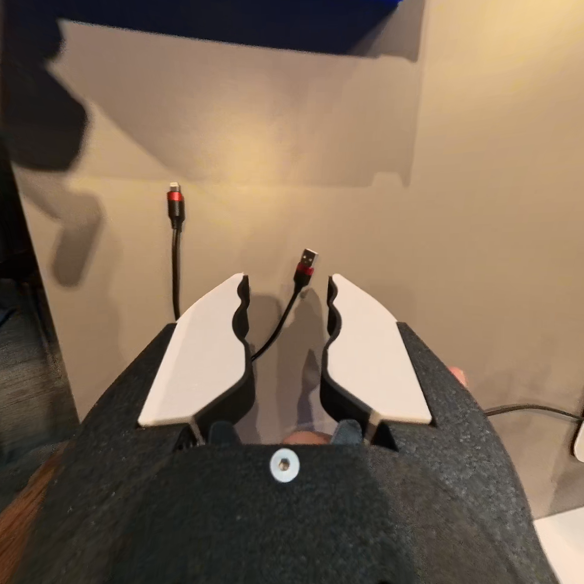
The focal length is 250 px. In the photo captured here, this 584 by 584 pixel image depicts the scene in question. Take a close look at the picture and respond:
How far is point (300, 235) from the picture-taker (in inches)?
8.00

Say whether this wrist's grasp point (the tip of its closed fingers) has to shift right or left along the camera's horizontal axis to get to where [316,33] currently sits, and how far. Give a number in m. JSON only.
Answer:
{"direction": "right", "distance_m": 0.020}

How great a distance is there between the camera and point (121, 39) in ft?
0.52

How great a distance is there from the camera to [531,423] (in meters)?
0.29

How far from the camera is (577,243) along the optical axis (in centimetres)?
24.9

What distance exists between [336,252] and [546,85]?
0.23 m

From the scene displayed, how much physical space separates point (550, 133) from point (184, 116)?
0.31m

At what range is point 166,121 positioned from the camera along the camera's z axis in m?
0.17

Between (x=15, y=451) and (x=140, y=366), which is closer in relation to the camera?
(x=140, y=366)

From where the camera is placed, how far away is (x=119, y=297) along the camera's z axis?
0.19 metres

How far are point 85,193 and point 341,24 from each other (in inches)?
8.69

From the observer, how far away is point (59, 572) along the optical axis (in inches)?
1.49

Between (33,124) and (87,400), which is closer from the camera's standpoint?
(33,124)

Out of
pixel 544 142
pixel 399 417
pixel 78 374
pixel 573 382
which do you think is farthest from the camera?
pixel 573 382

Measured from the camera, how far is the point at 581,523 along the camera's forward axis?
0.31m

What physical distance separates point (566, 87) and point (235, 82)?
0.933 feet

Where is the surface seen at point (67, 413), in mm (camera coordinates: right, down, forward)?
(-303, 164, 331)

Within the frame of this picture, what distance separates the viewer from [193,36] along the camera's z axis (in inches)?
6.50

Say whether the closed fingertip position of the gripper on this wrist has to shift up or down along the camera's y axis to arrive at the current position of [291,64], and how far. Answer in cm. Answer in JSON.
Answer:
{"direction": "up", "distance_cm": 15.6}

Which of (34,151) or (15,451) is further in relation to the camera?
(15,451)

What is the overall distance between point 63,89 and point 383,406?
25.5 centimetres

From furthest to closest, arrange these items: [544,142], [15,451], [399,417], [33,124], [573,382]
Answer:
[15,451] → [573,382] → [544,142] → [33,124] → [399,417]

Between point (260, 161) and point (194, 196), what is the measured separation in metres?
0.06

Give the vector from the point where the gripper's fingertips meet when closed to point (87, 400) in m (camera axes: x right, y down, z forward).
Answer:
(-0.165, 0.097, 0.056)

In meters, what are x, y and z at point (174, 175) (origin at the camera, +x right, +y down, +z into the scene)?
(-0.086, -0.085, 0.179)

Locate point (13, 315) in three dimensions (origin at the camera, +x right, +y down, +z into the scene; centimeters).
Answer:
(-37.3, 3.2, 32.8)

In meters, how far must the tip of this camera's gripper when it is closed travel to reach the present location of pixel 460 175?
0.19
